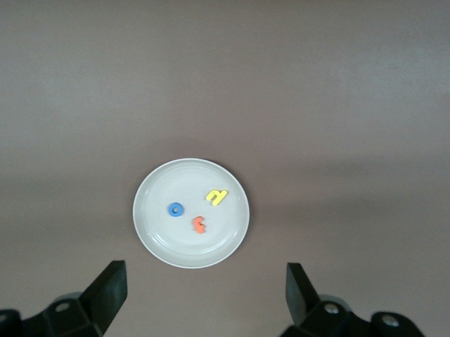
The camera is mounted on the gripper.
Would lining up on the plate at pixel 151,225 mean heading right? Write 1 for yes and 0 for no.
0
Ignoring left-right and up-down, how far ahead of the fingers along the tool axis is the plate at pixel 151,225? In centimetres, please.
31.6
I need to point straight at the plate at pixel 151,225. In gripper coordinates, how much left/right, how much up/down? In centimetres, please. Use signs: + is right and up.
(-12.1, -7.6)
